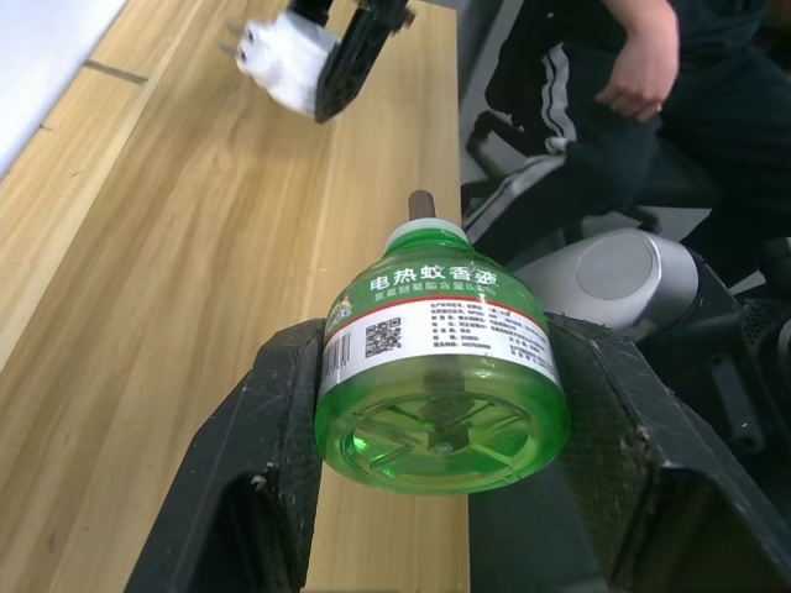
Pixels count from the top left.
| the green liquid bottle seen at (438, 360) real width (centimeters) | 4.5 |
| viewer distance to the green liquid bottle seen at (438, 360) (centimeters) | 6.8 |
